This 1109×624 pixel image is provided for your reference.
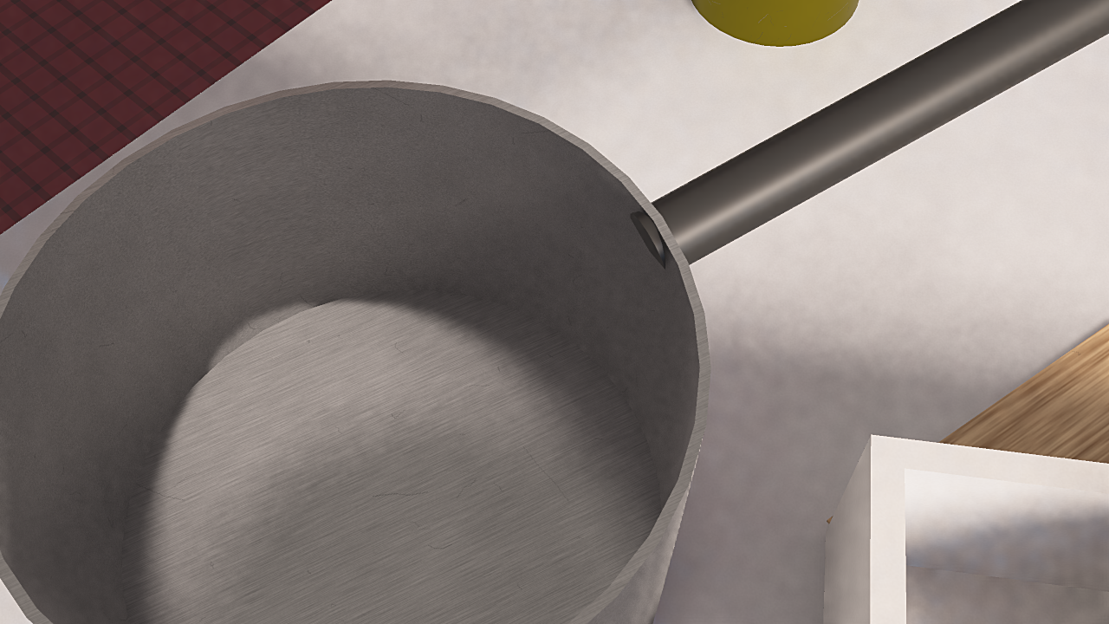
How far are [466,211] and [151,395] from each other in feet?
0.426

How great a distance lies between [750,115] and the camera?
1.701 ft

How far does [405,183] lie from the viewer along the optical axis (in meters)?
0.414

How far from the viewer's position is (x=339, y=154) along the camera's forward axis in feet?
1.312

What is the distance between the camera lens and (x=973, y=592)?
39.9 centimetres

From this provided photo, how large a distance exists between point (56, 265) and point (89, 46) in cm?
123.5

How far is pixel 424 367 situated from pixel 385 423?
0.088 feet

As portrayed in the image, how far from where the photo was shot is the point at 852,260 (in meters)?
0.477

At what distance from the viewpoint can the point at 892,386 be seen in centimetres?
44.6

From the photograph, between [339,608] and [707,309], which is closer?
[339,608]

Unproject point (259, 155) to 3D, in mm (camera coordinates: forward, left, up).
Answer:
(390, 96, 51)

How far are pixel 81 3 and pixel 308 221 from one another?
125.2 centimetres

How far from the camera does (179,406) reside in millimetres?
441

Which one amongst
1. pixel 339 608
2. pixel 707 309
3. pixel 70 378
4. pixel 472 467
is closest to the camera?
pixel 70 378

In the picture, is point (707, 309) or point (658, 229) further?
point (707, 309)

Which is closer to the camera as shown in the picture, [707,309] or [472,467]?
[472,467]

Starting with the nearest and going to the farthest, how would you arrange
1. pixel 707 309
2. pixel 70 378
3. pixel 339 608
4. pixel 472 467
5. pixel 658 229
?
pixel 658 229 < pixel 70 378 < pixel 339 608 < pixel 472 467 < pixel 707 309

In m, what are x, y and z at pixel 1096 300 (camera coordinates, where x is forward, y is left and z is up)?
(0.465, -0.211, 0.005)

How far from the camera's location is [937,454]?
347 mm

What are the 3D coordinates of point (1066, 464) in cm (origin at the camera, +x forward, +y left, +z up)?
(34.5, -14.8, -4.4)

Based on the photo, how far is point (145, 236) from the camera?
38.2cm

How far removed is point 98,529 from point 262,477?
0.058 m

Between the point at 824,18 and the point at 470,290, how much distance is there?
0.207 m
